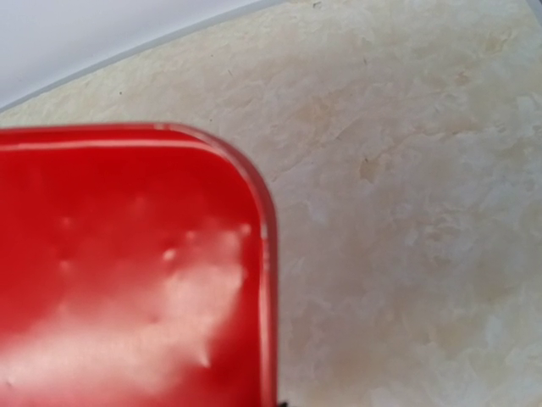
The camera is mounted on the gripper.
Q: How far from the camera would you say the spot at (190, 91) is, in centimetres? Roughly is fine.
A: around 44 cm
Q: Figure out the depth difference between the spot at (146, 57) and the closer spot at (367, 96)
I need it in centimetres. Roughly is fine.
A: around 14 cm
Q: What depth would a depth sensor at the camera report for the spot at (54, 95), in centimetres? Roughly is fine.
A: around 55 cm
Q: which one is more distant the spot at (350, 356) or the spot at (421, 66)
A: the spot at (421, 66)
Q: Guess how far the spot at (85, 119) is from the lens. I need it in centimetres. Roughly is fine.
A: around 49 cm
Q: Please give distance of the spot at (85, 119) from the spot at (146, 57). I need it in centimetres. Roughly is fine.
A: around 10 cm
